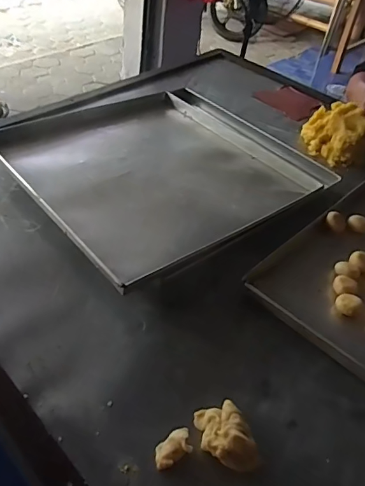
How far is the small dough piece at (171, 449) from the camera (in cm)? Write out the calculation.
Edges: (155, 460), (189, 436)
True size ~ 5.1 cm
Size in the image = sqrt((189 - 155)**2 + (460 - 436)**2) = 42 px
Focal length ~ 440 px
Depth = focal length * true size / size in the image = 440 * 5.1 / 42 = 53.4 cm
